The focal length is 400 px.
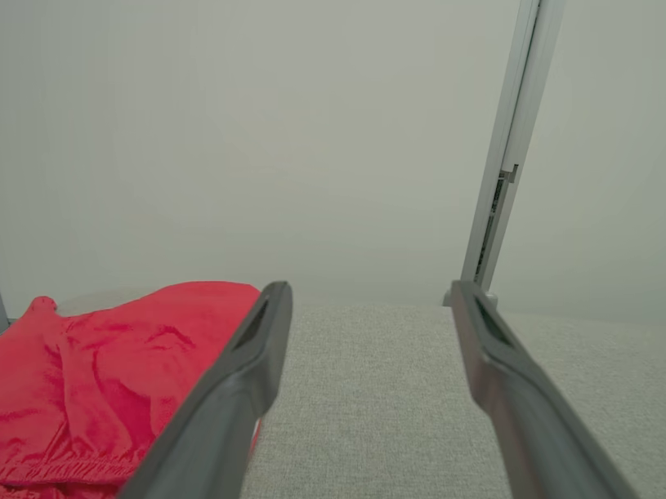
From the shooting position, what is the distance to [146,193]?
794mm

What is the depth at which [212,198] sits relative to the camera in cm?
78.8

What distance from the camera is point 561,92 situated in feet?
2.17

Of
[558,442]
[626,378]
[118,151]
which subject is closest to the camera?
[558,442]

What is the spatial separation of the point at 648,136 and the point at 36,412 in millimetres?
925

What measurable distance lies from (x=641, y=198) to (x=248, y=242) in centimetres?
77.6

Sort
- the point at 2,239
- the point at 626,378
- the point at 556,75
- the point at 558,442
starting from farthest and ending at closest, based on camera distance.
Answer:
the point at 2,239 > the point at 556,75 > the point at 626,378 > the point at 558,442

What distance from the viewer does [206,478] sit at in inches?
2.28

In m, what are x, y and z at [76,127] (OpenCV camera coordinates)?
(-0.451, -0.215, 0.758)

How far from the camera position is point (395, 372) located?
33.6 centimetres

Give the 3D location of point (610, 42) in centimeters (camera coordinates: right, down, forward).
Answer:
(46.5, -35.3, 62.6)

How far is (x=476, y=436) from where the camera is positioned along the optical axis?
0.27 m

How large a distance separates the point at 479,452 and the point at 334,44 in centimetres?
64.1

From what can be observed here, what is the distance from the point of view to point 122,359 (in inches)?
13.35

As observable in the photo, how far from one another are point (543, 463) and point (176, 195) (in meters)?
0.81

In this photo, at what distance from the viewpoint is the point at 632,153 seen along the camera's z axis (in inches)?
27.04

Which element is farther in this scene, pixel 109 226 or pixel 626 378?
pixel 109 226

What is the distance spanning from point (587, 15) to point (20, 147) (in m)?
1.01

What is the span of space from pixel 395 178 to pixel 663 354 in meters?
0.50

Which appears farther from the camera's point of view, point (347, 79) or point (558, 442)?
point (347, 79)

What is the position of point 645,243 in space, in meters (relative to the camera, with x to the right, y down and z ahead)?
(0.638, -0.013, 0.745)

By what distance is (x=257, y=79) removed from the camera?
2.306 feet

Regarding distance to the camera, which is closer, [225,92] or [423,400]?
[423,400]
